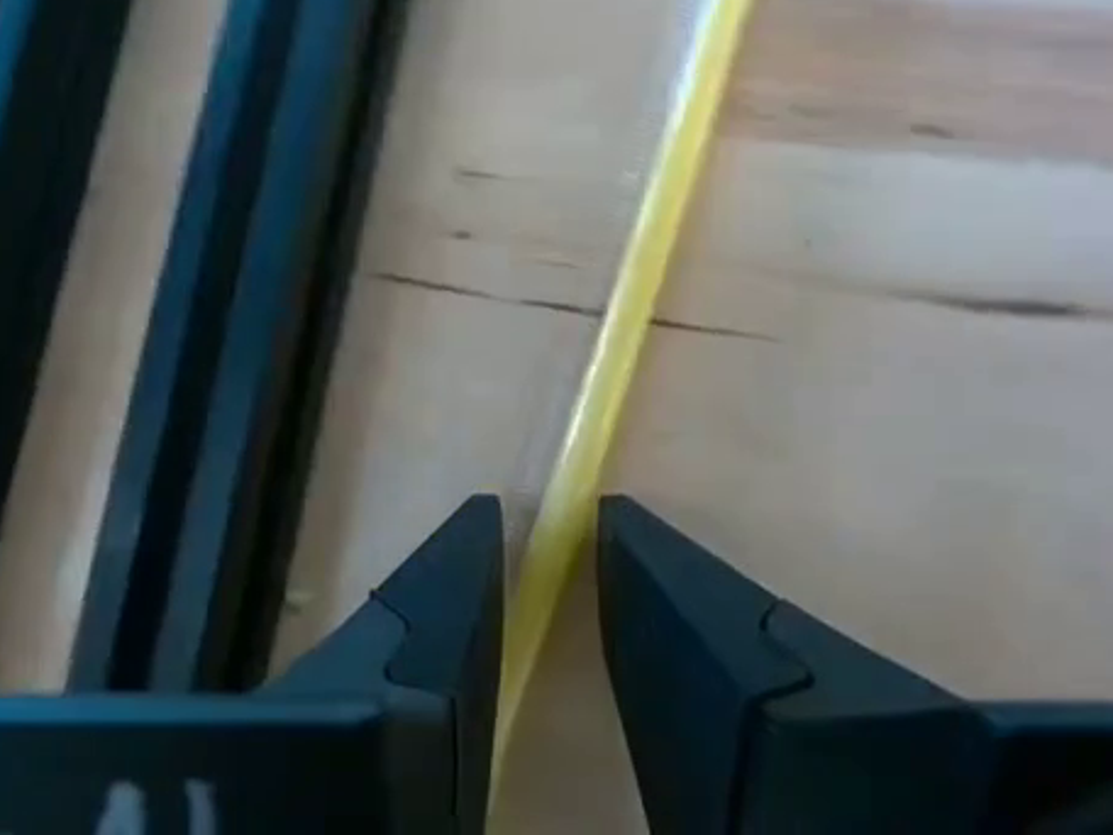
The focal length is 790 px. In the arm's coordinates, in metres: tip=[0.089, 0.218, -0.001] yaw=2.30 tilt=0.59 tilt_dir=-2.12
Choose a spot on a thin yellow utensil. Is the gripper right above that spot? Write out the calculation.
Thin yellow utensil: at (565, 526)
Going straight down, the gripper lands at: (559, 540)
Gap right in the picture ≈ 0.001 m
Gap up in the picture ≈ 0.001 m
Picture right, in the arm's axes = (cos(yaw), sin(yaw)) = (cos(2.30), sin(2.30)) = (-0.666, 0.746)
Picture up, in the arm's axes = (-sin(yaw), cos(yaw)) = (-0.746, -0.666)
Move = gap right × picture right + gap up × picture up = 0.001 × (-0.666, 0.746) + 0.001 × (-0.746, -0.666) = (-0.001, 0.000) m
Target = tip + move = (0.089, 0.218) + (-0.001, 0.000) = (0.088, 0.218) m
Length of the move = √((-0.001)² + 0.000²) = 0.001 m
Lined up (within 0.02 m)? 0.001 < 0.02, so yes
